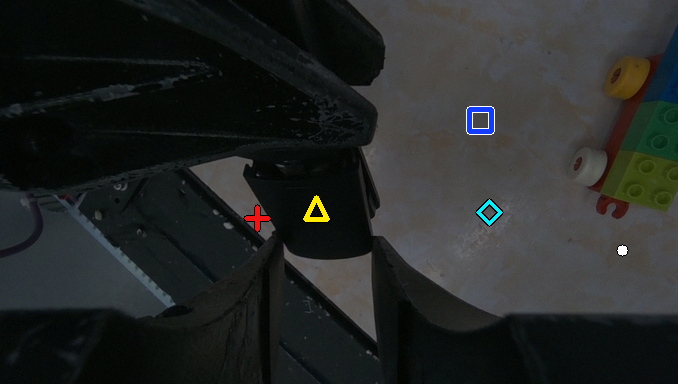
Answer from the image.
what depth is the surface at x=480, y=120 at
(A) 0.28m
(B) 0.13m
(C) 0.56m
(A)
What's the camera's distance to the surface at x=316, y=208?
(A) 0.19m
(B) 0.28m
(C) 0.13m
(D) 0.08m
(C)
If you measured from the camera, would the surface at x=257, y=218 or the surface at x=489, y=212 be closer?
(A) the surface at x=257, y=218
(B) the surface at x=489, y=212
(B)
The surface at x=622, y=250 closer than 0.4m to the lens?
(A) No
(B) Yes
(B)
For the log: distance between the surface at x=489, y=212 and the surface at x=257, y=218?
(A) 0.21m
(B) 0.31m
(A)
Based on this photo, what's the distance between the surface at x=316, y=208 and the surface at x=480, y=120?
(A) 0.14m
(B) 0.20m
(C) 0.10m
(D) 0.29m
(B)
